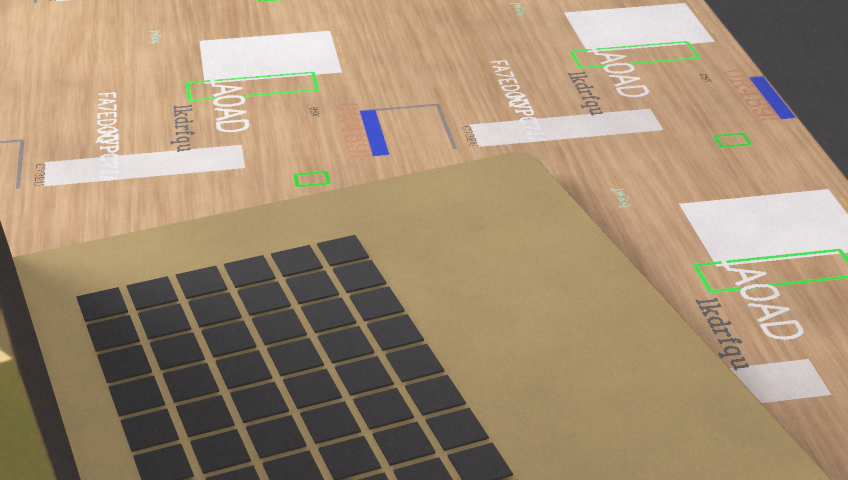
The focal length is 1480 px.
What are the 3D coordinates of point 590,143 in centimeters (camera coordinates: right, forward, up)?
(7.6, 67.4, 4.4)

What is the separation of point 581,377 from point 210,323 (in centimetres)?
13.6

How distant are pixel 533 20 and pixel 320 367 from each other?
321 mm

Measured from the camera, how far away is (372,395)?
0.51 m

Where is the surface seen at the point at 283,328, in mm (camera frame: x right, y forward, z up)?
(-51, 537, -32)

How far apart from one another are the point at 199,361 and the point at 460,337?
9.4 cm

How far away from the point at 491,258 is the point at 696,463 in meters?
0.13

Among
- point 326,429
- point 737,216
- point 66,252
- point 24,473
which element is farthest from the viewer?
point 737,216

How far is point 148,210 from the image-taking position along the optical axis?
0.63 m

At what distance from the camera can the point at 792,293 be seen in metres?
0.58

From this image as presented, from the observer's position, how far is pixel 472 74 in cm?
73.0

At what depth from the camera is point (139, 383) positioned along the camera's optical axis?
1.677 feet

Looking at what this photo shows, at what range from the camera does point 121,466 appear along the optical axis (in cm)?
47.8

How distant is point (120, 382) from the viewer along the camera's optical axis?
0.51 m

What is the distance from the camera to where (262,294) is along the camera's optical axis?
0.56 metres

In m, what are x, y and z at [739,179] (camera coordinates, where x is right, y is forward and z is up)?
(0.138, 0.648, 0.027)

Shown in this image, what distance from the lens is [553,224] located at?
1.956 feet

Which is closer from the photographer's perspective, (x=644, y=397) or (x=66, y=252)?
(x=644, y=397)

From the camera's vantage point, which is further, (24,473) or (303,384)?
(303,384)

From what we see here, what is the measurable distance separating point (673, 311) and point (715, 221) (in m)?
0.09

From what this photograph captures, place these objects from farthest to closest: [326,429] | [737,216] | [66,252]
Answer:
[737,216] > [66,252] > [326,429]

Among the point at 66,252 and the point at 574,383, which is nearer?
the point at 574,383

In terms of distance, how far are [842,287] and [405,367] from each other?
0.603 ft
